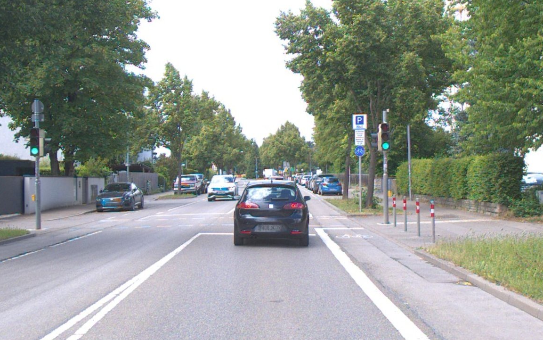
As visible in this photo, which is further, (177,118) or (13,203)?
(177,118)

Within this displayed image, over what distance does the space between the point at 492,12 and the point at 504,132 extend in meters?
4.30

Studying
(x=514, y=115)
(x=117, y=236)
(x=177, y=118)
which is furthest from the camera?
(x=177, y=118)

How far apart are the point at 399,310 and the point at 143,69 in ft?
119

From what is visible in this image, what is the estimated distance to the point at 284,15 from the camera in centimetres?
3365

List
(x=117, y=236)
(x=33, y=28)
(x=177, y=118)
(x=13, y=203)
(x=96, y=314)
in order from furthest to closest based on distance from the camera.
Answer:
(x=177, y=118)
(x=13, y=203)
(x=117, y=236)
(x=33, y=28)
(x=96, y=314)

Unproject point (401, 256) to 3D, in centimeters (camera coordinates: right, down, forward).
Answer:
(260, 164, 1513)

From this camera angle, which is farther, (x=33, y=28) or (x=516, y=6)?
(x=516, y=6)

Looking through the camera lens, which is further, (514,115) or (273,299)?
(514,115)

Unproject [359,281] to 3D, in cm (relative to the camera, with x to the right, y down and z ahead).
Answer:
(134, 161, 1151)

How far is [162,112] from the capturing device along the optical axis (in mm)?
61638

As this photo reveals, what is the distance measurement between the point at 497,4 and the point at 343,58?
9.63 m

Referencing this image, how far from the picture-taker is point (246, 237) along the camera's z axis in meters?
16.5

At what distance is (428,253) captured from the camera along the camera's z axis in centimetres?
1451

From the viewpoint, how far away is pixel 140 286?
35.5ft

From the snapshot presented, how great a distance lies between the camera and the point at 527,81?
858 inches

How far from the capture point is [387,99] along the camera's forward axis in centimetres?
3327

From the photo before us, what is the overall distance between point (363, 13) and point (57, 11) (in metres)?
16.0

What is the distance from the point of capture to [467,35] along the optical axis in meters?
26.6

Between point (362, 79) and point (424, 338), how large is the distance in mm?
27511

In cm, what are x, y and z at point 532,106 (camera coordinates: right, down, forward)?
(770, -179, 2240)

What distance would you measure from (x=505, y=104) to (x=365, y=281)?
42.7 feet

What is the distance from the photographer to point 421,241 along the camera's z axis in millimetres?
18141
